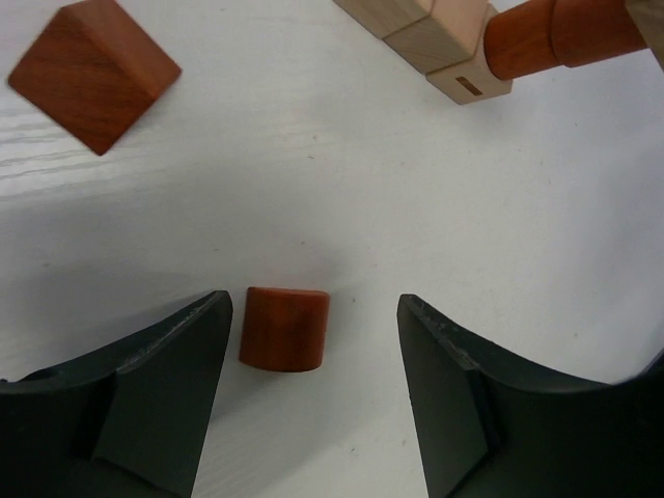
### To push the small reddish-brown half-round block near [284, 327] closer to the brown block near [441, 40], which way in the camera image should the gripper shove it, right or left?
right

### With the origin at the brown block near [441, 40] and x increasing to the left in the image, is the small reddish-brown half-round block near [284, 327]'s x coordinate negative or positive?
positive

